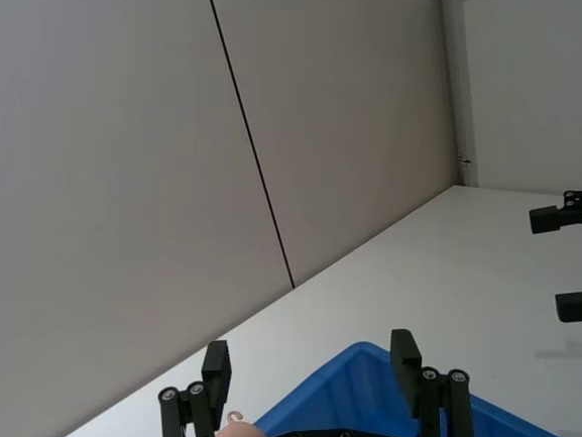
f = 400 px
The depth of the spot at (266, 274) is 562 mm.
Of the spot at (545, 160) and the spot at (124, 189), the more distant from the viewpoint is the spot at (545, 160).
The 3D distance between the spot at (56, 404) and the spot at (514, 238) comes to 607 mm.
